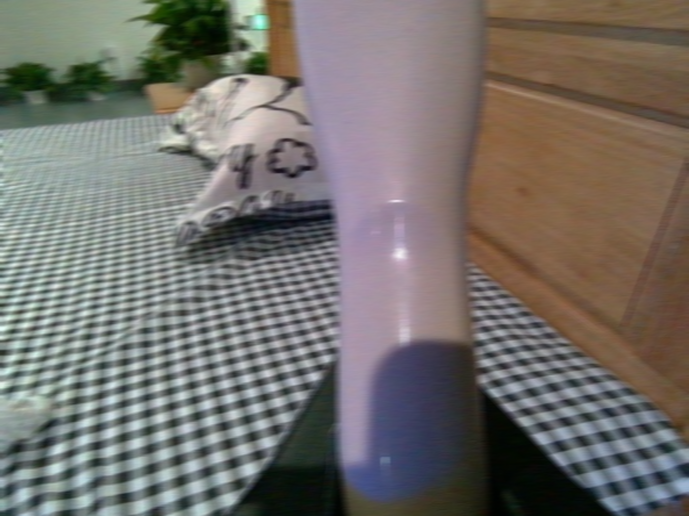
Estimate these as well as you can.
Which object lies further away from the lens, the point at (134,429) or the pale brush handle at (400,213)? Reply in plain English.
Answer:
The point at (134,429) is the more distant one.
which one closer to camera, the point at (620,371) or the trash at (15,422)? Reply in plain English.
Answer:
The trash at (15,422) is closer.
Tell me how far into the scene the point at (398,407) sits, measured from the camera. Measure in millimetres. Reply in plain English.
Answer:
Somewhere near 66 mm.
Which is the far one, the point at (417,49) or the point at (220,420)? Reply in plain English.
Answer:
the point at (220,420)
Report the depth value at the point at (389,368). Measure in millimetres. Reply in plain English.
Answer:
I'd say 68 mm.
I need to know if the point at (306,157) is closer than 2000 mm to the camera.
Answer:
yes
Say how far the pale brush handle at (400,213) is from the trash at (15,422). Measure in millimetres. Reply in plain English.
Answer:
About 449 mm apart.
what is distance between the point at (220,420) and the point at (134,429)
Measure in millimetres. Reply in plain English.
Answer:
Close to 75 mm.
